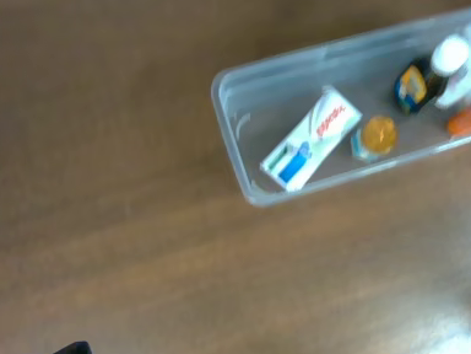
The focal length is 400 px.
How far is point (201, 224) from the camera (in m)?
0.459
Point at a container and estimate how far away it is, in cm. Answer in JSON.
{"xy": [265, 91], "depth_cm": 43.2}
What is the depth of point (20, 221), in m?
0.432
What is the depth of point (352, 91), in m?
0.496
